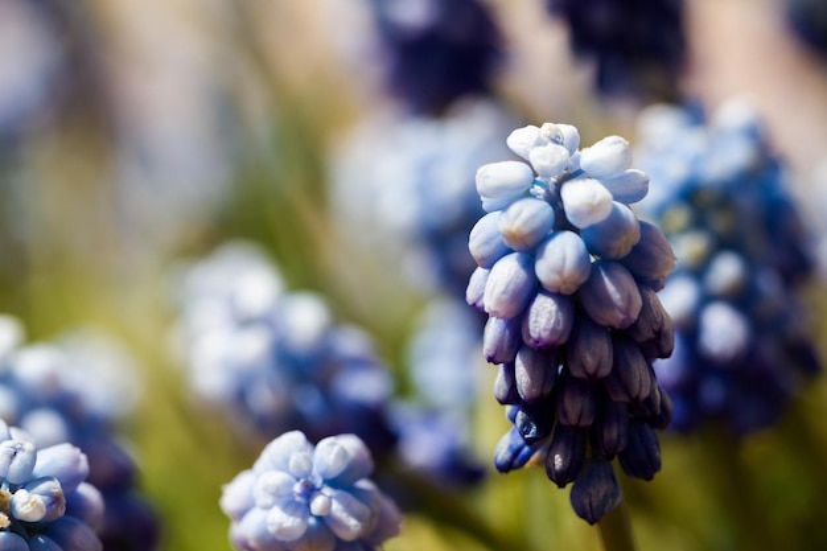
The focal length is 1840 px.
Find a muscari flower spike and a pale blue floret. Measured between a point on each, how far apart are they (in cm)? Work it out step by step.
Muscari flower spike: at (574, 309), depth ≈ 14.6 cm
Pale blue floret: at (510, 286), depth ≈ 14.4 cm
Gap across the image ≈ 0.5 cm
Depth gap = 14.6 − 14.4 = 0.2 cm
Straight-line distance = √(gap across the image² + depth gap²) = √(0.5² + 0.2²) = 0.5 cm
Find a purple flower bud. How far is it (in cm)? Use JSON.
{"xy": [653, 327], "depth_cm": 14.6}
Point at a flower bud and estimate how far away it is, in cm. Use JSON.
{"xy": [650, 257], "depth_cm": 14.7}
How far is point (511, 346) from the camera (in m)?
0.146
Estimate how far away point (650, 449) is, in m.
0.150
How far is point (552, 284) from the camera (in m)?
0.143
